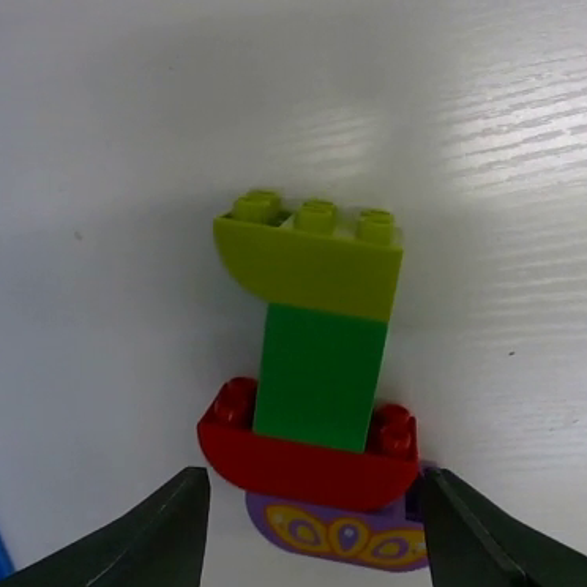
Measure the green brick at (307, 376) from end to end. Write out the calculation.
Physical size ≈ 3.0 cm
Edge pixels: (261, 368), (374, 388)
Size in the image = sqrt((374 - 261)^2 + (388 - 368)^2) = 115 px
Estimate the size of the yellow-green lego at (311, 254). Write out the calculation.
Physical size ≈ 4.5 cm
Edge pixels: (215, 238), (399, 269)
Size in the image = sqrt((399 - 215)^2 + (269 - 238)^2) = 187 px
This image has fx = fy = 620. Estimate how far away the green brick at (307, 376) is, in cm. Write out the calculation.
Depth = focal length * physical size / size in the image = 620 * 3.0 / 115 = 16.2 cm
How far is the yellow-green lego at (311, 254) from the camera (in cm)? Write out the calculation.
Depth = focal length * physical size / size in the image = 620 * 4.5 / 187 = 14.9 cm
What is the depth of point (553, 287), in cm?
18.0
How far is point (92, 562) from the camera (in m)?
0.09
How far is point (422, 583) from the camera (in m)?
0.23
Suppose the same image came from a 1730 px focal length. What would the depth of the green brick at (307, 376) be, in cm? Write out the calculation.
Depth = focal length * physical size / size in the image = 1730 * 3.0 / 115 = 45.1 cm
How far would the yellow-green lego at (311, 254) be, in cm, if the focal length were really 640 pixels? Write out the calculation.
Depth = focal length * physical size / size in the image = 640 * 4.5 / 187 = 15.4 cm
